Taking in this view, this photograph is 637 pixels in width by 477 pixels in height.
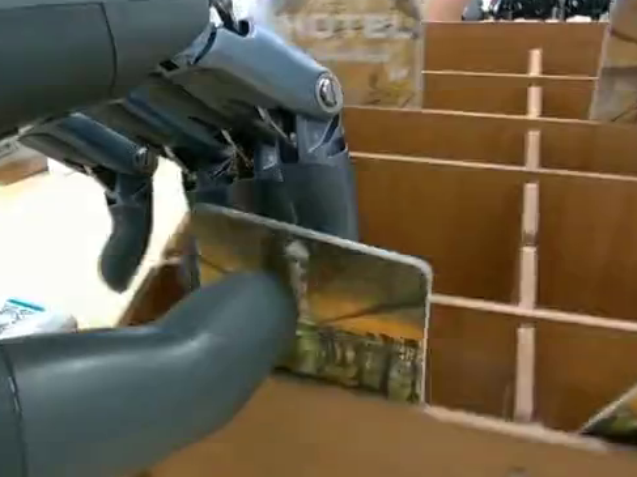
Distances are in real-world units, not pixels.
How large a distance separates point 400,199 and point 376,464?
78 mm

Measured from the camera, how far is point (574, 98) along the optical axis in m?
0.175

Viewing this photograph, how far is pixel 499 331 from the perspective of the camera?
0.376ft

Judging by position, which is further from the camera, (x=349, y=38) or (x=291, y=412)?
(x=349, y=38)

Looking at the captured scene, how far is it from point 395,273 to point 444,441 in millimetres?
33

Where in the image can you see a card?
(345, 303)

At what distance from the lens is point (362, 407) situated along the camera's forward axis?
104mm

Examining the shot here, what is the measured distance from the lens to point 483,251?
0.524 feet

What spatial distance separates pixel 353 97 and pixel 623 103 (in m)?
0.081

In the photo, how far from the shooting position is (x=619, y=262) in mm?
147

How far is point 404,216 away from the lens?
164mm

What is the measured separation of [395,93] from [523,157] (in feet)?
0.155

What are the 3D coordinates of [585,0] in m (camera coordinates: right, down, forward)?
(0.863, -0.772, 1.809)

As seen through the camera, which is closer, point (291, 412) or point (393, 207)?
point (291, 412)

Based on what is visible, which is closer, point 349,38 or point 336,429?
point 336,429

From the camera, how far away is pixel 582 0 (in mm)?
1812

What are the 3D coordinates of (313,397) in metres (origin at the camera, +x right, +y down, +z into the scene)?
(-0.001, 0.030, 0.106)

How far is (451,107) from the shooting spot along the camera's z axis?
19.1 cm
